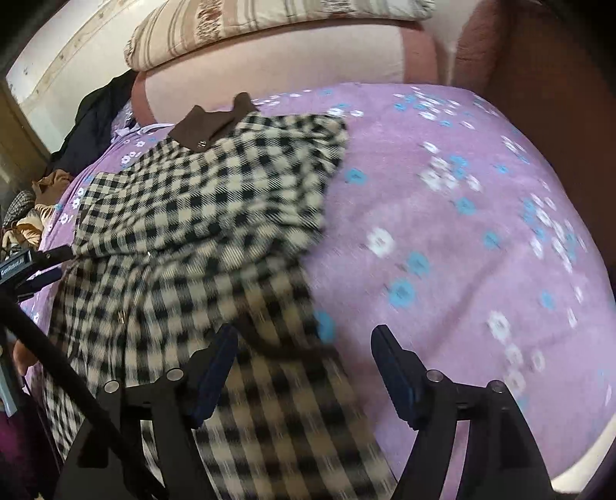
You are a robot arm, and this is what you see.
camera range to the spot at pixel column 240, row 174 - 0.247 m.
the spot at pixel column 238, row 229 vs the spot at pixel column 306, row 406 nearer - The spot at pixel column 306, row 406.
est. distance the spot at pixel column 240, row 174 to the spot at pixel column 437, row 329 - 0.248 m.
